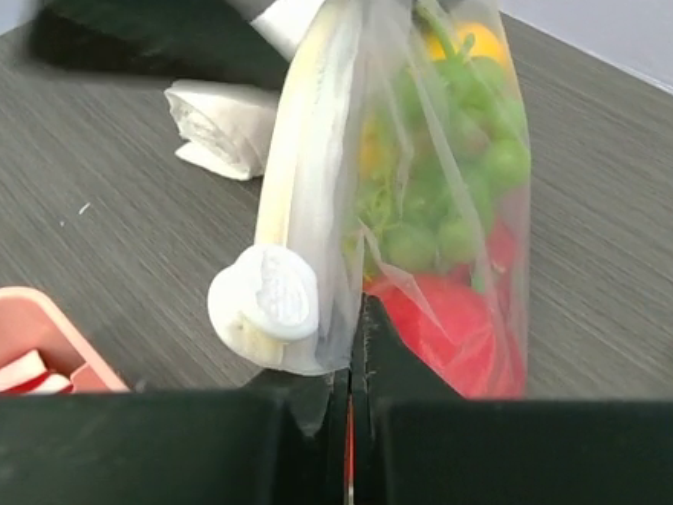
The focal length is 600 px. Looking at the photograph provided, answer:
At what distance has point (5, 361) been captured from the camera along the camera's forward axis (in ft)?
0.988

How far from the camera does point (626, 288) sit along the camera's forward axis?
34.6cm

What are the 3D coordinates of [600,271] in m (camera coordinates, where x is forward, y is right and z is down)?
(0.354, 0.159, 0.011)

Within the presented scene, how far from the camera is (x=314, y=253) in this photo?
0.342 feet

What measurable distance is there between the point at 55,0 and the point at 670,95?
43.5 centimetres

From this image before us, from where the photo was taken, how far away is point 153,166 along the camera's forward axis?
43.7cm

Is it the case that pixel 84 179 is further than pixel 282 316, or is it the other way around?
pixel 84 179

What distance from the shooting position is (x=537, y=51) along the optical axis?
0.474 metres

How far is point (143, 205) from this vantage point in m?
0.416

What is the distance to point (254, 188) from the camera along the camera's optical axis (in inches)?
16.38

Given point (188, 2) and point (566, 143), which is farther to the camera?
point (566, 143)

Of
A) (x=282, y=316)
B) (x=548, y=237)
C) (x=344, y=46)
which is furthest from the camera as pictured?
(x=548, y=237)

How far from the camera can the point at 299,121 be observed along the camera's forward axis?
11.4cm

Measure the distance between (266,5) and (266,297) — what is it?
50.7cm

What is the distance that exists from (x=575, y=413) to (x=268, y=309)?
6.3 centimetres

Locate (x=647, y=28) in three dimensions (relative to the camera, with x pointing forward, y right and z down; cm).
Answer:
(42.0, 22.7, -16.4)

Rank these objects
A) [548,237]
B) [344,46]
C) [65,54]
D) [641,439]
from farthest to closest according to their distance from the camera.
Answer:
[548,237], [65,54], [344,46], [641,439]

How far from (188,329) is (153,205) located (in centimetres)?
10.3

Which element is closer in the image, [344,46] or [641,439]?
[641,439]

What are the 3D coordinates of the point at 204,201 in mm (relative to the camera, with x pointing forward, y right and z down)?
(414, -90, -35)

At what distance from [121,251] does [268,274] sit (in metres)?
0.327

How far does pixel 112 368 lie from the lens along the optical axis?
34.8 cm

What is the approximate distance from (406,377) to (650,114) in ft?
1.359
